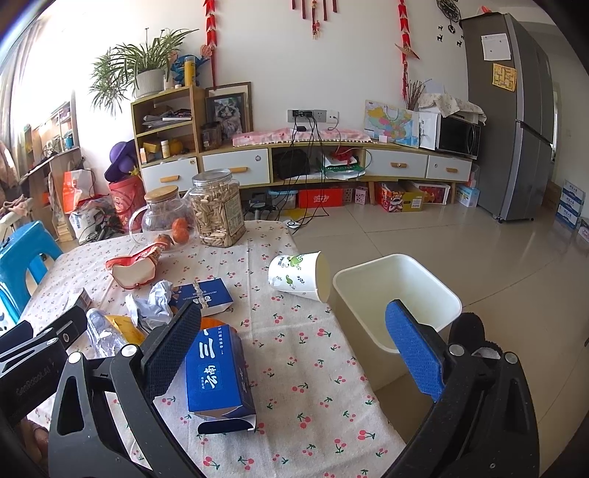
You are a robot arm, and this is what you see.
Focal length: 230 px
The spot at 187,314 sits 0.091 metres from the camera.
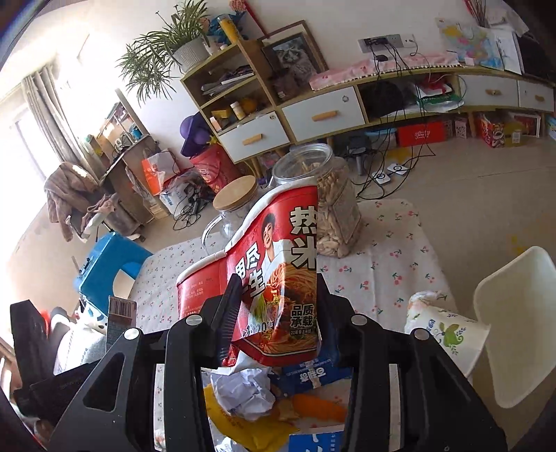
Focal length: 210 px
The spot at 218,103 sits 1.080 metres from the camera.
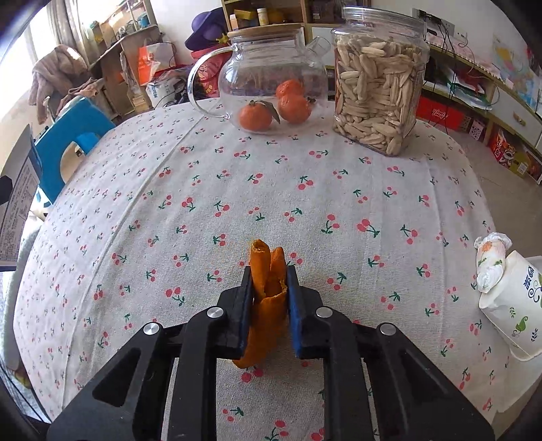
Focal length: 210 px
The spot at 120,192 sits 0.214 metres from the camera.
